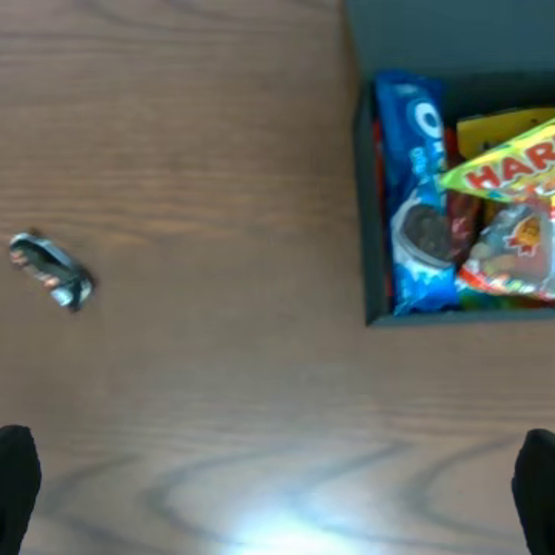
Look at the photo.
In the gripper frame, what is the left/right and up/down move toward the Oreo packet at (407, 93)?
A) 97mm right, 34mm down
B) 97mm left, 34mm down
C) 97mm right, 34mm up
D) 97mm left, 34mm up
C) 97mm right, 34mm up
